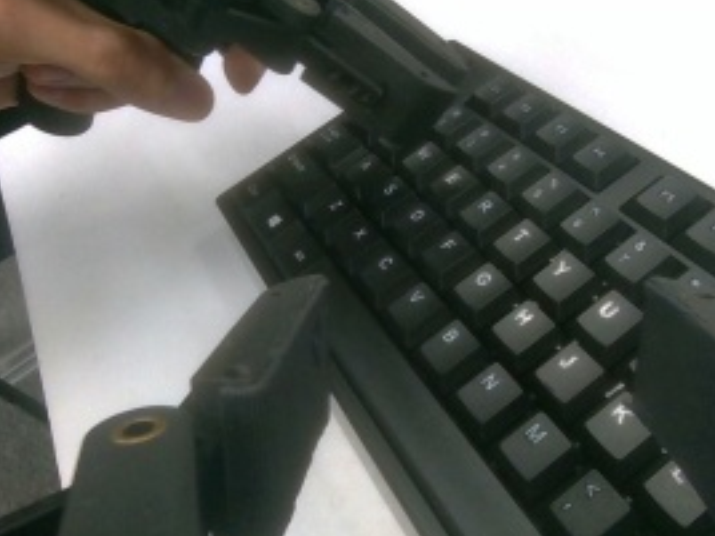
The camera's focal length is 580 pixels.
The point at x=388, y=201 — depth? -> 8.2 inches.
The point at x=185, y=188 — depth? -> 11.5 inches.
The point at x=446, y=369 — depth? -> 6.3 inches.
